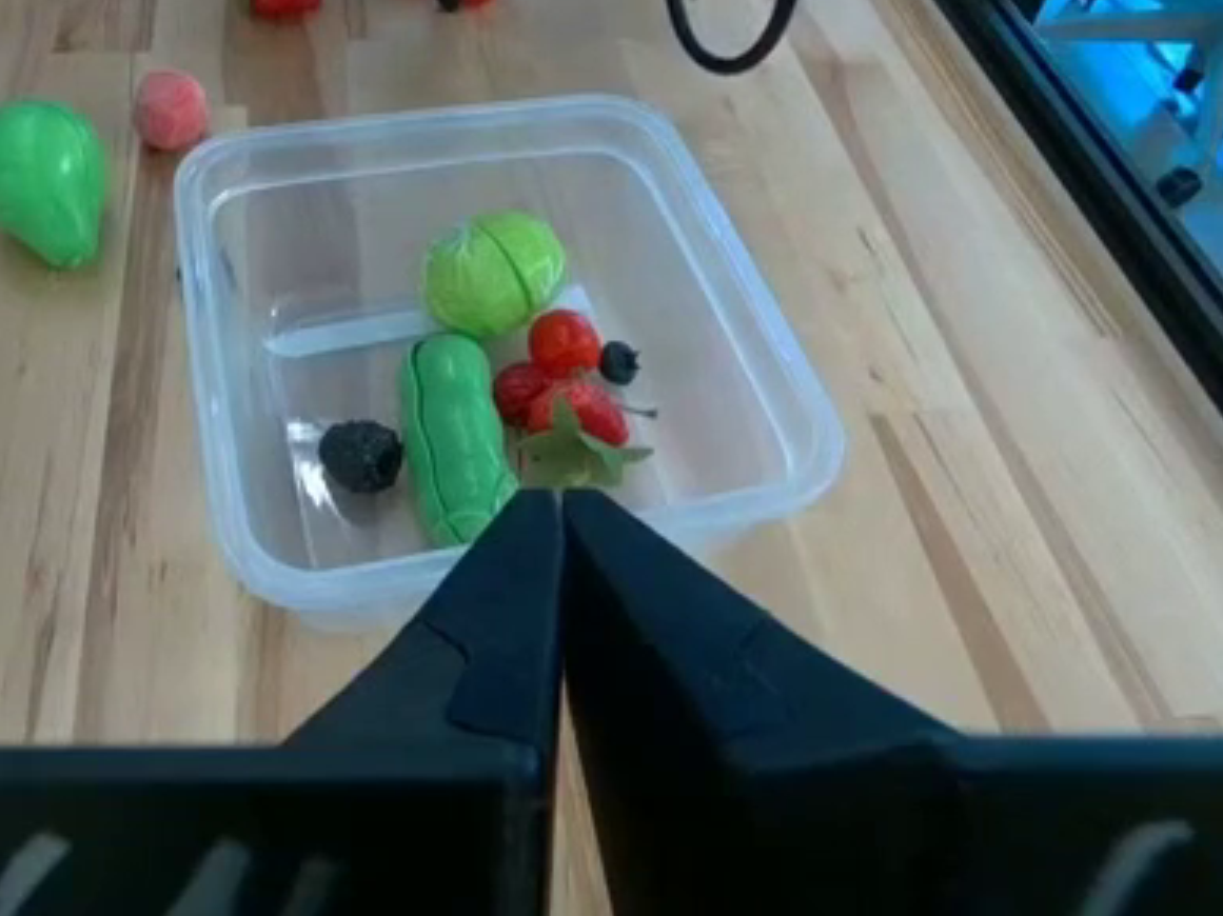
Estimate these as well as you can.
As the camera sees it, on which side, right or left, is the pink ball at (169, 108) free to be touched without a sideways swipe also catching the tupperware?
Answer:
Left
Which is horizontally closer to the image's left edge, the dark berry or the tupperware?
Answer:
The dark berry
If the dark berry were moved halfway toward the pink ball at (169, 108), would it then be left of the pink ball at (169, 108) in the camera's view?
Answer:
No
In image coordinates where y increases downward, which object has the smaller y value: the pink ball at (169, 108) or the tupperware?
Answer:
The pink ball
